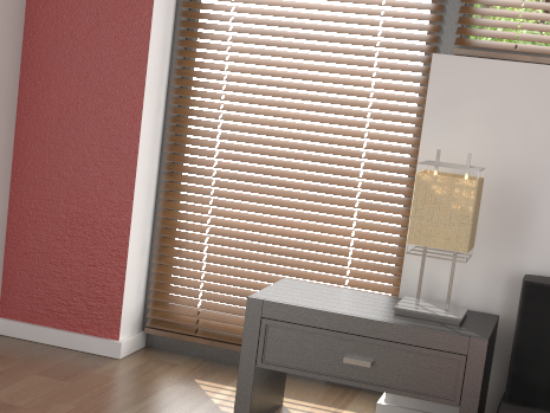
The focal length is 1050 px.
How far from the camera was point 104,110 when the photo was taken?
3.75m

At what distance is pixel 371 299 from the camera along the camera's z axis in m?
3.26

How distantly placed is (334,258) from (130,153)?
2.68 feet

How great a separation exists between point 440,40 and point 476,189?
2.59 feet

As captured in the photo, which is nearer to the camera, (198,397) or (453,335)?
(453,335)

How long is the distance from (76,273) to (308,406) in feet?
3.26

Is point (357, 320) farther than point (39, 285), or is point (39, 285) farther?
point (39, 285)

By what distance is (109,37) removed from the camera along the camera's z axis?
372 centimetres

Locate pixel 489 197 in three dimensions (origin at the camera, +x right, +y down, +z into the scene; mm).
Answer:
(667, -29, 3294)

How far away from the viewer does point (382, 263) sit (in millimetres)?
3748

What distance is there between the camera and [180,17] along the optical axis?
381cm

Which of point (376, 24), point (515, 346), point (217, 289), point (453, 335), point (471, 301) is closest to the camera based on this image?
point (453, 335)

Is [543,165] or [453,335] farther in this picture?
[543,165]

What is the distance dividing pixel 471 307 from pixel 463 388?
18.5 inches

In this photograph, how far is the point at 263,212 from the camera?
379 cm

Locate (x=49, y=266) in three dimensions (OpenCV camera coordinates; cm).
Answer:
(-84, 22, 386)

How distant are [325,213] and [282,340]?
0.77 m

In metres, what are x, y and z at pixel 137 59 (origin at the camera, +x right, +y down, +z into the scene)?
(-0.48, -0.52, 3.69)

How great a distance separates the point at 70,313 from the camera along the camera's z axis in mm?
3845

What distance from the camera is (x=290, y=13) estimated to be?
3717 millimetres

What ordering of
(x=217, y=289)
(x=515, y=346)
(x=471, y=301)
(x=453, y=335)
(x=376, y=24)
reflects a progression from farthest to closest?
(x=217, y=289)
(x=376, y=24)
(x=471, y=301)
(x=515, y=346)
(x=453, y=335)

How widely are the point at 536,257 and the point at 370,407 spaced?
2.55ft

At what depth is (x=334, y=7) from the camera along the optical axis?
3672 millimetres
